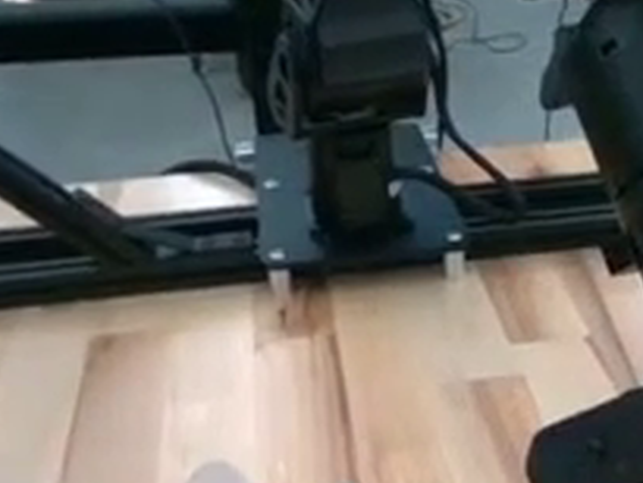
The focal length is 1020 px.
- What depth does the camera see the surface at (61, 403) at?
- around 55.7 cm
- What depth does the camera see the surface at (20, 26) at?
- around 109.8 cm
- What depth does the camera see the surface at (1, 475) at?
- around 50.2 cm
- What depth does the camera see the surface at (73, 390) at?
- around 56.5 cm
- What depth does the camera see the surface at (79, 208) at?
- around 64.1 cm
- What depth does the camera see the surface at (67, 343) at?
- around 61.1 cm
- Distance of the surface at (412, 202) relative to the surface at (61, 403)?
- around 26.5 cm
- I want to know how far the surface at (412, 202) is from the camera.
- around 68.5 cm
